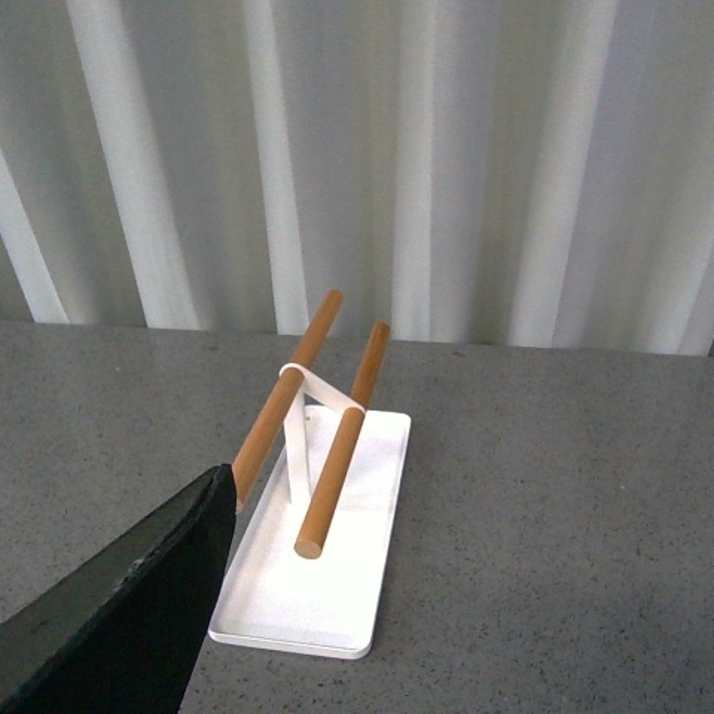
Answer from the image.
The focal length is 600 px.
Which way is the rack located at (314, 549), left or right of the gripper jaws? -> Left.
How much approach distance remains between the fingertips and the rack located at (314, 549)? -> 14 cm ahead.
